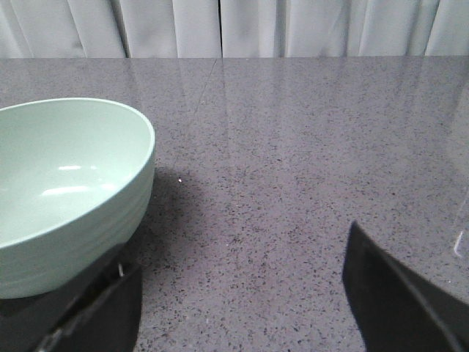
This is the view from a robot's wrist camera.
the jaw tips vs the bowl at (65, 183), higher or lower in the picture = Lower.
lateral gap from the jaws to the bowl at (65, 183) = 17.3 cm to the left.
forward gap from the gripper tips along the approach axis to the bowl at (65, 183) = 23.9 cm.
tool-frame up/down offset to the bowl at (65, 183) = 7.3 cm down.
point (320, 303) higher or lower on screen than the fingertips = Lower.
